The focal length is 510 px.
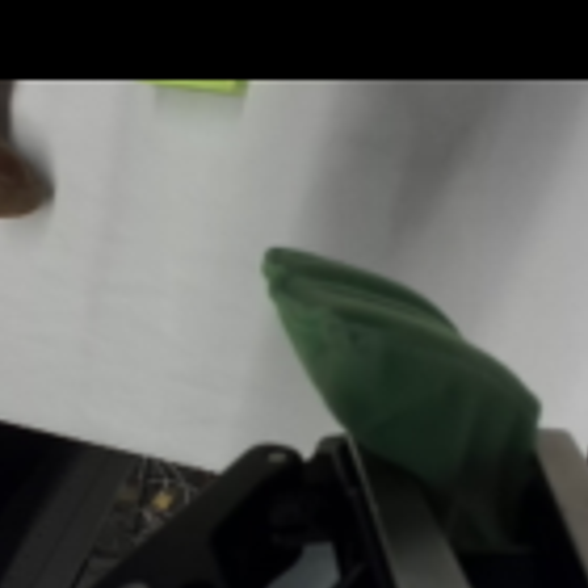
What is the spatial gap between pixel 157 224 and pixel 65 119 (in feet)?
0.277

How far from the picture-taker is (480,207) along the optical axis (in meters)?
0.351

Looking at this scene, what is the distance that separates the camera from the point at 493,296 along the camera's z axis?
369mm

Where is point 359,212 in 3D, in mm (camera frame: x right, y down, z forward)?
(45, -56, 356)

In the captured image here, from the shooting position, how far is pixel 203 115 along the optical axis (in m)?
0.341

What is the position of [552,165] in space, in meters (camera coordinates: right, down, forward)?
(0.169, -0.083, 0.341)

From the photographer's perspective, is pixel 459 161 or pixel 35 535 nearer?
pixel 459 161

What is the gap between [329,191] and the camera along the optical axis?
1.154 feet

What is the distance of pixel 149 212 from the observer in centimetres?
36.2

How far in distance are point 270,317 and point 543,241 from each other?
200mm

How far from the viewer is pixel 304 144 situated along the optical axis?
34.4 cm

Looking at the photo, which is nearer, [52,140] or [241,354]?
[52,140]

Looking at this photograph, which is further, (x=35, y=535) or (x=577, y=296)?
(x=35, y=535)

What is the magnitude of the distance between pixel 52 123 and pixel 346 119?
0.190 metres

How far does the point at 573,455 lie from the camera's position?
0.105 metres

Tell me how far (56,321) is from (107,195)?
0.352 feet

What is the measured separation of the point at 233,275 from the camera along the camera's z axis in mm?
373
